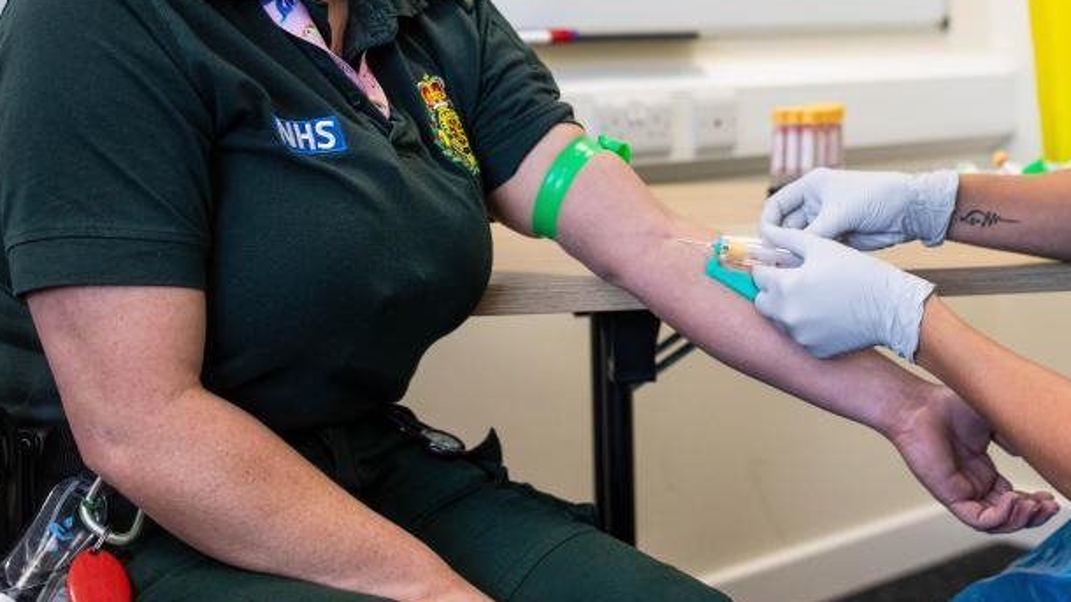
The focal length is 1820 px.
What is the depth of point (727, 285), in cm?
129.1
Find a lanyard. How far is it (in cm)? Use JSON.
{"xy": [311, 35], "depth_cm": 116.2}
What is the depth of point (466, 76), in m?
1.31
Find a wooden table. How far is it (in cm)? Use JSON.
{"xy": [648, 353], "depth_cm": 133.0}
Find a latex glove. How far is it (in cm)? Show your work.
Pixel: (866, 206)
Edges: (764, 206), (955, 204)
Size in pixels = √((955 - 764)² + (206 - 204)²) = 191 px
Physical size ≈ 14.3 cm
Depth = focal length × physical size / size in pixels = 1820 × 14.3 / 191 = 136.3 cm
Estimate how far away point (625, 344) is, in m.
1.33
